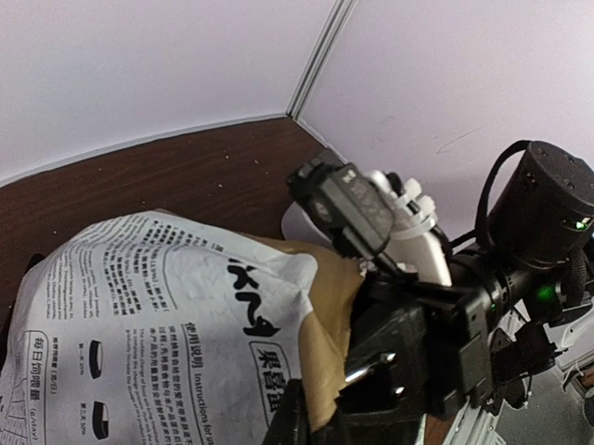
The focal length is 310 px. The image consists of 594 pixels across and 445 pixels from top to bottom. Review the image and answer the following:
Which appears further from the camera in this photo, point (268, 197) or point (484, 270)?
point (268, 197)

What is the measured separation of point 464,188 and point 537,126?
216 mm

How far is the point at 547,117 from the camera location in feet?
1.50

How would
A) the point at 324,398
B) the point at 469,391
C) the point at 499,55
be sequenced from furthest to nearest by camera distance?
1. the point at 499,55
2. the point at 469,391
3. the point at 324,398

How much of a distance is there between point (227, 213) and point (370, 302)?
1.225ft

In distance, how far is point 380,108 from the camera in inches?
26.93

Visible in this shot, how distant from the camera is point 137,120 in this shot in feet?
1.63

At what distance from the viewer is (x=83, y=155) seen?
17.37 inches

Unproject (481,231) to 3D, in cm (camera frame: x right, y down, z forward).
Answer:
(10.9, -0.1, 17.2)

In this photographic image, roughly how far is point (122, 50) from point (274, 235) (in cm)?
39.4

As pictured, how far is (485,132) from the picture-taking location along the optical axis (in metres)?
0.55

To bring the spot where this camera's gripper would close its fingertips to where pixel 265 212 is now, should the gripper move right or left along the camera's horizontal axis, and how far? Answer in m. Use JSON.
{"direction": "left", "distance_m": 0.066}

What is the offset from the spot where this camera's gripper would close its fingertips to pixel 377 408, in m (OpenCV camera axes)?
(0.034, 0.033, 0.040)

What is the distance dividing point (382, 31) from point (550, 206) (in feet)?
2.17

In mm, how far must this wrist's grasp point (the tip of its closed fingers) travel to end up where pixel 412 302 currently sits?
69

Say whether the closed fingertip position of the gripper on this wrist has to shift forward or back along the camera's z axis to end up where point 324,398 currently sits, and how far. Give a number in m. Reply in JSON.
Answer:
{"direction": "back", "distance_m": 0.018}

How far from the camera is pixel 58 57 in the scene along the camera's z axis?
302mm

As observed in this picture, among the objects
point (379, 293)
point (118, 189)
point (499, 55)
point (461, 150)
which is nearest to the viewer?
point (379, 293)

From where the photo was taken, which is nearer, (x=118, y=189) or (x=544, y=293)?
(x=544, y=293)

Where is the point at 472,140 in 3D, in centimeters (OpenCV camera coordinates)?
(35.6, -19.4, 57.7)

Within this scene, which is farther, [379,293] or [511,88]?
[511,88]

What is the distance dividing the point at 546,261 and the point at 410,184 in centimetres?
9.5

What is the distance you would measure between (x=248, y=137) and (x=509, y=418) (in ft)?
2.52

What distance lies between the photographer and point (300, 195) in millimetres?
143

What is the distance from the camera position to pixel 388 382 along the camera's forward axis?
0.429 feet

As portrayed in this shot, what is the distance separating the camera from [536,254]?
0.455 ft

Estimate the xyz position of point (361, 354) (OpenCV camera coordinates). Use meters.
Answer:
(0.025, 0.055, 0.130)
